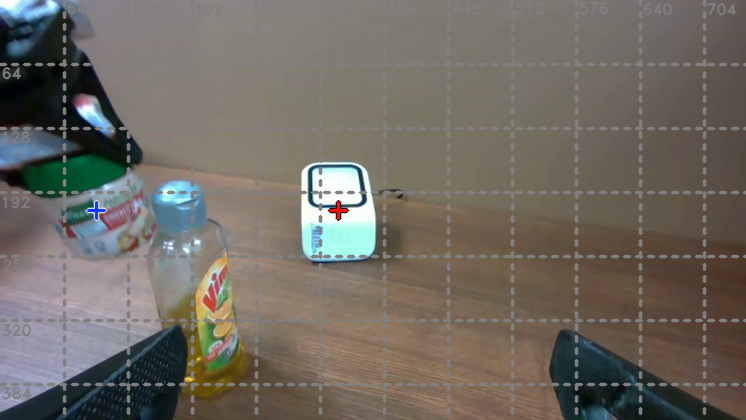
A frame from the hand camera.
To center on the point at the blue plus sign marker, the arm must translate left.
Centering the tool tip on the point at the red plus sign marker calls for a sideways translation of 1.5 inches to the left.
